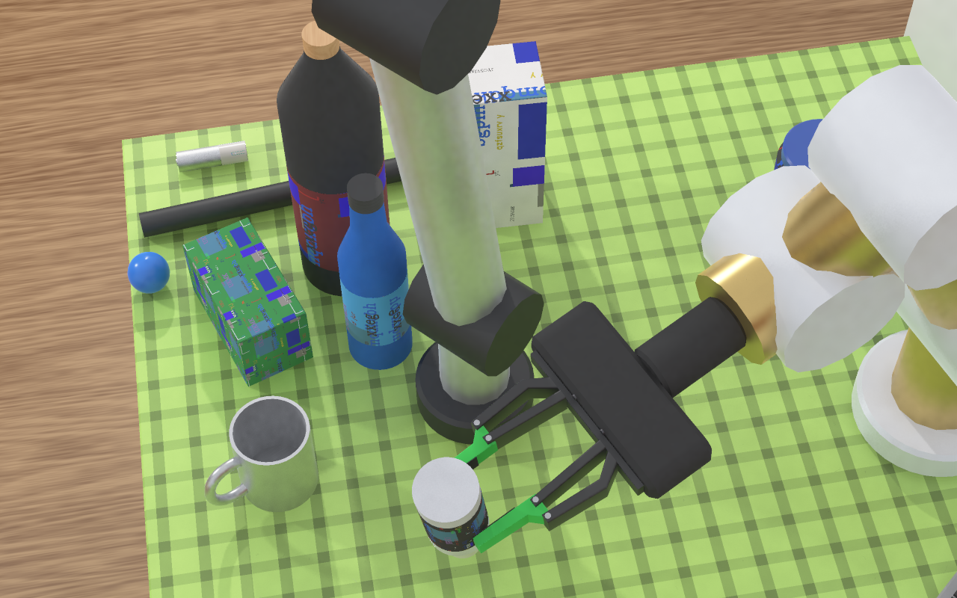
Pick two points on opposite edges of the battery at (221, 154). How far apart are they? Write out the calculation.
Actual size ≈ 7.0 cm
Endpoints: (177, 162), (246, 150)
Apparent size = √((246 − 177)² + (162 − 150)²) = 70 px
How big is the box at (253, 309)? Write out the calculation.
Actual size ≈ 14.5 cm
Endpoints: (211, 233), (287, 368)
Apparent size = √((287 − 211)² + (368 − 233)²) = 155 px
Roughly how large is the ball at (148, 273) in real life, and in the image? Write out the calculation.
Actual size ≈ 3.9 cm
Endpoints: (148, 252), (148, 293)
Apparent size = 293 − 252 = 41 px
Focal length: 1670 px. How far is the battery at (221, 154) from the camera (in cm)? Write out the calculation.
Depth = focal length × actual size ÷ apparent size = 1670 × 7.0 ÷ 70 = 167.0 cm
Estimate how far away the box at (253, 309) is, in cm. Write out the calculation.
Depth = focal length × actual size ÷ apparent size = 1670 × 14.5 ÷ 155 = 156.2 cm
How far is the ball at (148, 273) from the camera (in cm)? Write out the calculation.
Depth = focal length × actual size ÷ apparent size = 1670 × 3.9 ÷ 41 = 158.9 cm
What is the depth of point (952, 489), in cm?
147.4
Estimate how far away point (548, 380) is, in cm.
124.6
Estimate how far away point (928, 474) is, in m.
1.475
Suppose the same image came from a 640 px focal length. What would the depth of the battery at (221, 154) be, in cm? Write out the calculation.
Depth = focal length × actual size ÷ apparent size = 640 × 7.0 ÷ 70 = 64.0 cm
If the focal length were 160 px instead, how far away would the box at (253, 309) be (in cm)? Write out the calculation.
Depth = focal length × actual size ÷ apparent size = 160 × 14.5 ÷ 155 = 15.0 cm
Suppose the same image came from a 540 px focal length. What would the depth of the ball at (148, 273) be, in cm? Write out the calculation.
Depth = focal length × actual size ÷ apparent size = 540 × 3.9 ÷ 41 = 51.4 cm
